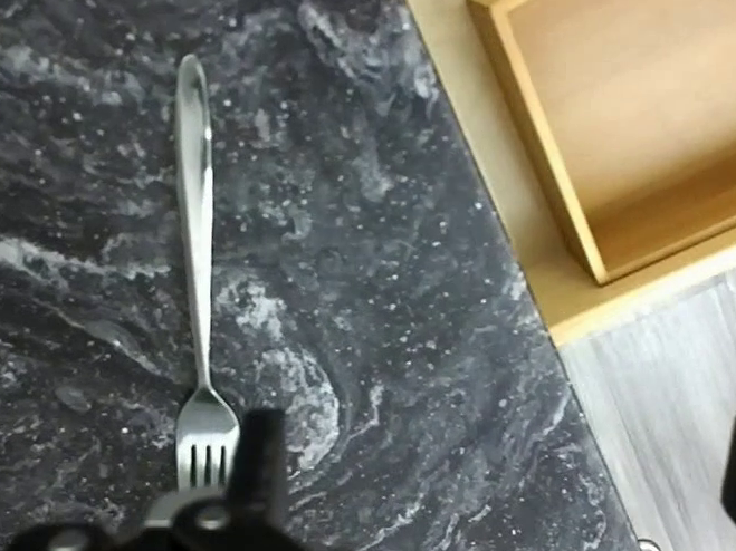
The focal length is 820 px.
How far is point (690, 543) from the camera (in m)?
1.54
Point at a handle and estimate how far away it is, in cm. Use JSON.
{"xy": [190, 104], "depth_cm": 28.7}
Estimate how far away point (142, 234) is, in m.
0.31
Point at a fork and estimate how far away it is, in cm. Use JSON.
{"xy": [204, 442], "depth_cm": 34.9}
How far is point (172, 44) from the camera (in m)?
0.28
